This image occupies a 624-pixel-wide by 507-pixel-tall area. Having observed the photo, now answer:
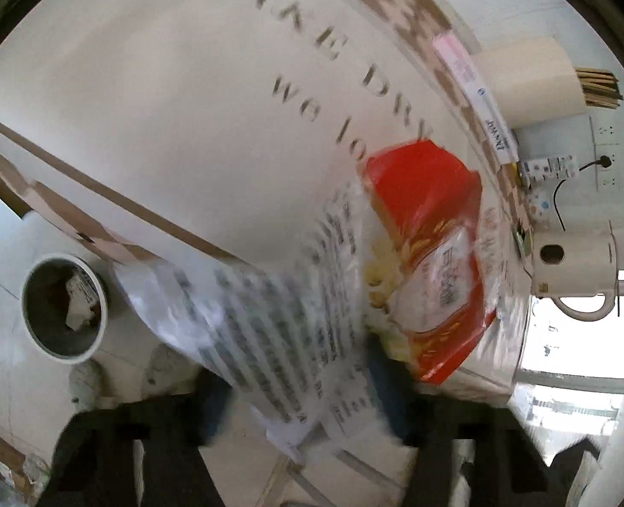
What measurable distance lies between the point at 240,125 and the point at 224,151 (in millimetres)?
17

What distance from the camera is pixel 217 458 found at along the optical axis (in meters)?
0.767

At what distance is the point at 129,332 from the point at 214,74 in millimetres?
832

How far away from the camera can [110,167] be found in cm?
7.7

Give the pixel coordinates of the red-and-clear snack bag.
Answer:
[343, 286]

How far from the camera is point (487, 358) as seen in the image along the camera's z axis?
0.992ft

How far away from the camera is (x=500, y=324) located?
334 millimetres

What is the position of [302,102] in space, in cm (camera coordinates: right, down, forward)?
(-0.5, -8.8, 13.3)

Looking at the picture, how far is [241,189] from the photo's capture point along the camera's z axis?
0.363 feet

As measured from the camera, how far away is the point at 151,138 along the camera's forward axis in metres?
0.087

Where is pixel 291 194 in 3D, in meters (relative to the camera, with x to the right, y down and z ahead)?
(-0.010, -0.029, 0.125)

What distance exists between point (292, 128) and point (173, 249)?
0.282 ft

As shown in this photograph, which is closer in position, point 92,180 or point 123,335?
point 92,180

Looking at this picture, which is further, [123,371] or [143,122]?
[123,371]

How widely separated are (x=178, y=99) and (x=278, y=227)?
7.9 centimetres

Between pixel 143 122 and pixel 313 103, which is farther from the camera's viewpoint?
pixel 313 103

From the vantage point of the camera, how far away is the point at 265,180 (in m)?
0.117

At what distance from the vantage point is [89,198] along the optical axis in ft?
0.241
